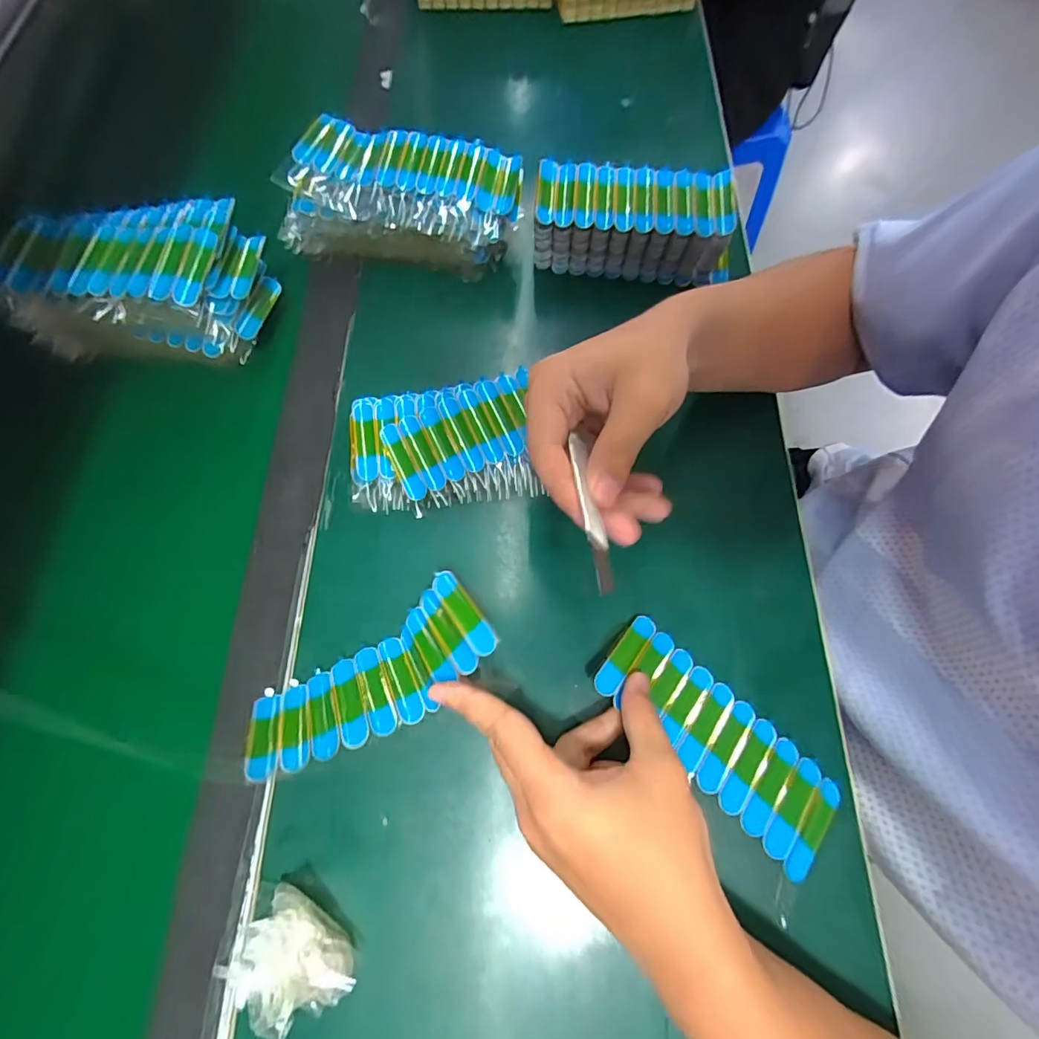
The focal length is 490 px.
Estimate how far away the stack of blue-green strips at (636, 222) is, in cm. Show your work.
Opposite edges: (533, 217), (735, 229)
Real span: about 17.1 cm
Span in the image = sqrt((735 - 533)^2 + (229 - 217)^2) = 202 px
Depth = focal length * real span / span in the image = 490 * 17.1 / 202 = 41.5 cm
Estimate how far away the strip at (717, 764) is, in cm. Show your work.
Opposite edges: (616, 639), (822, 840)
Real span: about 17.4 cm
Span in the image = sqrt((822 - 616)^2 + (840 - 639)^2) = 288 px
Depth = focal length * real span / span in the image = 490 * 17.4 / 288 = 29.6 cm
